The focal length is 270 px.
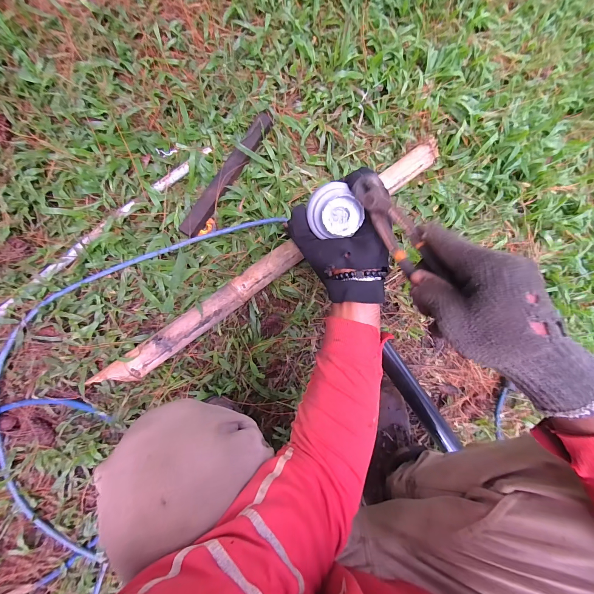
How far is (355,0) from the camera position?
27.29 inches

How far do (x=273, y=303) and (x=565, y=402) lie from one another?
0.50m

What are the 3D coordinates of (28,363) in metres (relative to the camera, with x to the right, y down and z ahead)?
(-0.543, 0.135, 0.551)

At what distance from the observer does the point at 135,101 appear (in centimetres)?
60.1

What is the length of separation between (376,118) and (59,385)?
915 millimetres

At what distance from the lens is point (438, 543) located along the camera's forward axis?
12.77 inches

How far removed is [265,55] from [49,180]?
1.818 ft

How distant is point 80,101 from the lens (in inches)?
22.21

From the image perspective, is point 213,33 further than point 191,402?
Yes

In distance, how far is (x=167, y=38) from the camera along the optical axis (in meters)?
0.62

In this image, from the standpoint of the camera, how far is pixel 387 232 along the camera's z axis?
0.31 metres

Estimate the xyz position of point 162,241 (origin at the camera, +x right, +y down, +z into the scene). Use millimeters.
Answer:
(-289, -119, 587)

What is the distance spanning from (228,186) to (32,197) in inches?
15.25

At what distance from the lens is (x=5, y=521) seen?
0.53 metres

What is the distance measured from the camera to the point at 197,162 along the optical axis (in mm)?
587

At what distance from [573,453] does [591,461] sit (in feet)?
0.03

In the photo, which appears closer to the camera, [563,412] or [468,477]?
[563,412]

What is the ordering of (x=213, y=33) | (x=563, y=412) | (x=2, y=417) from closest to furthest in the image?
1. (x=563, y=412)
2. (x=2, y=417)
3. (x=213, y=33)

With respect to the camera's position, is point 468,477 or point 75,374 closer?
point 468,477

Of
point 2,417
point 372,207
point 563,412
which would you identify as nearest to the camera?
point 563,412

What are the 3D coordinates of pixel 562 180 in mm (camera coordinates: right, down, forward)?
(702, -308, 720)

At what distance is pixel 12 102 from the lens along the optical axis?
55.8 cm

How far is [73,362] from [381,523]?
629 mm
